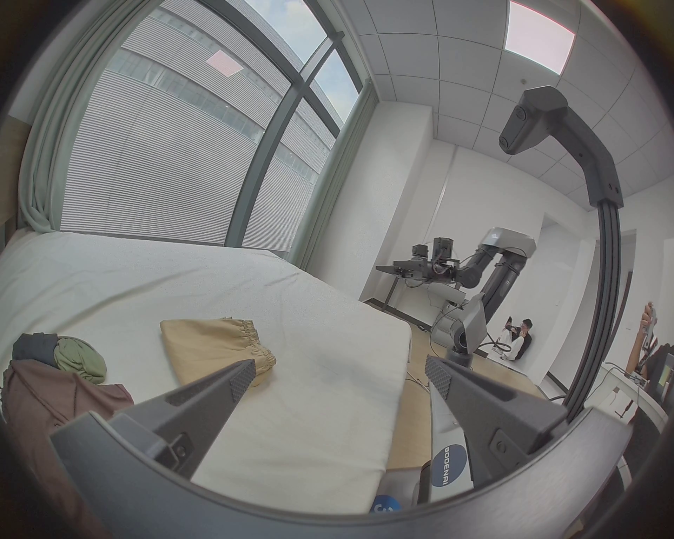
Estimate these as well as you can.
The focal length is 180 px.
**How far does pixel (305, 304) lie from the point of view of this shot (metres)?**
0.915 metres

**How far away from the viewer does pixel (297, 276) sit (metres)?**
1.324 metres

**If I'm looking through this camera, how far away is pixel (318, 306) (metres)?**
0.956 metres

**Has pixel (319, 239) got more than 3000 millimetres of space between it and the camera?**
nope

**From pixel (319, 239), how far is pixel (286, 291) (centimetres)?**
133.8 centimetres

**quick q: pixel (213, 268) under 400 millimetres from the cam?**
nope

